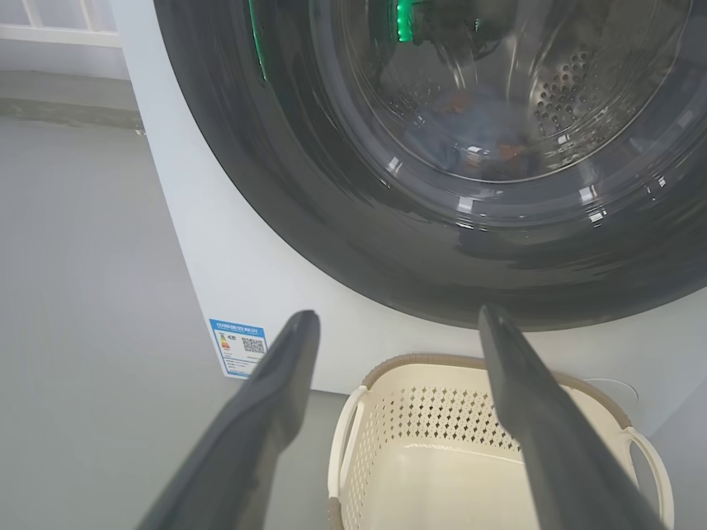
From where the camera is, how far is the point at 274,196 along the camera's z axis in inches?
13.47

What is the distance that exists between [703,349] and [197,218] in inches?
21.25

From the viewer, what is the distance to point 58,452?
0.522 m

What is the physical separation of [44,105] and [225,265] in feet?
3.841

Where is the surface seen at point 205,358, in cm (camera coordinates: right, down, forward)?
(-21.5, 14.1, 63.3)

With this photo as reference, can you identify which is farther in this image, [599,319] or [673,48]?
[599,319]

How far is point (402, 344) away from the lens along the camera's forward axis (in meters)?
0.462

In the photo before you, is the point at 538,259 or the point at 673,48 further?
the point at 538,259

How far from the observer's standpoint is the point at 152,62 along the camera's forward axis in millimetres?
332

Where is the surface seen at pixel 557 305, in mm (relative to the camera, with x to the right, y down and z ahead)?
(177, 36, 326)

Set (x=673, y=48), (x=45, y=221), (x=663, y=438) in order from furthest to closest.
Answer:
1. (x=45, y=221)
2. (x=663, y=438)
3. (x=673, y=48)

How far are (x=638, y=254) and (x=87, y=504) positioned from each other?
24.34 inches

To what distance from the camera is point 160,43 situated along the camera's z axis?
1.051 feet

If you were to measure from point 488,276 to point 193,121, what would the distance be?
0.913ft

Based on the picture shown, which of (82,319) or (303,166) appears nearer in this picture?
(303,166)

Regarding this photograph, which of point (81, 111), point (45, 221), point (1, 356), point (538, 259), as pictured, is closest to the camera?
point (538, 259)

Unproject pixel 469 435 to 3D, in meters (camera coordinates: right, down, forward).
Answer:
(0.153, 0.224, 0.501)

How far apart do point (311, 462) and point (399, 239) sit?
0.326 m

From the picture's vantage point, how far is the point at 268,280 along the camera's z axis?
446 millimetres

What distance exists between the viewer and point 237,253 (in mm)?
430

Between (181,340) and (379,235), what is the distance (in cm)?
45.5

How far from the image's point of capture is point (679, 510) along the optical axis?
0.426 metres

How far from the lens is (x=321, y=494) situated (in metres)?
0.470
